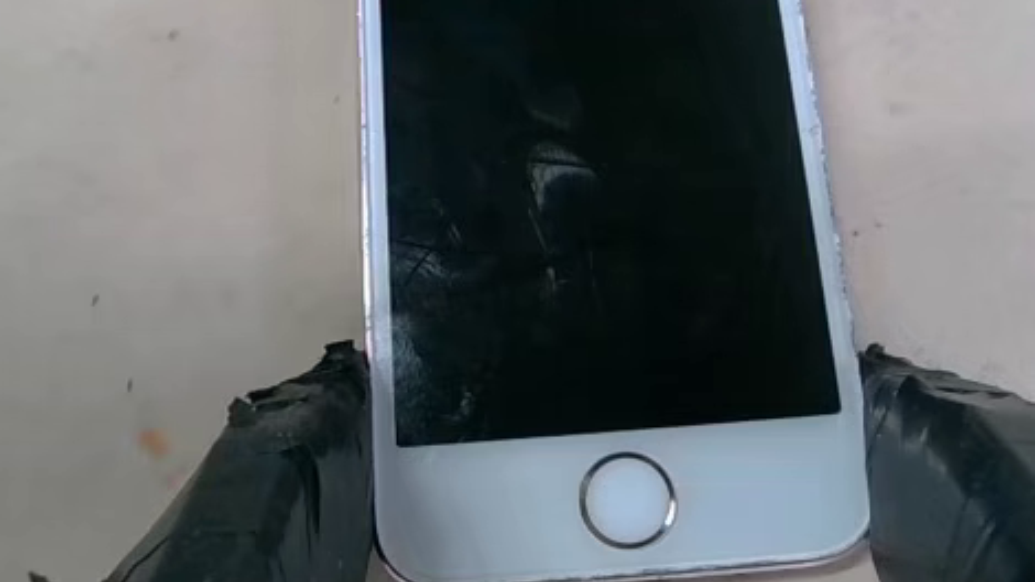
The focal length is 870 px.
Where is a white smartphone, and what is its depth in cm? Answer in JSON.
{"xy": [617, 386], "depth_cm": 9.8}
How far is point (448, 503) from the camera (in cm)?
9.5
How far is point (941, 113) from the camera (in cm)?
11.3
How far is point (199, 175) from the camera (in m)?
0.112
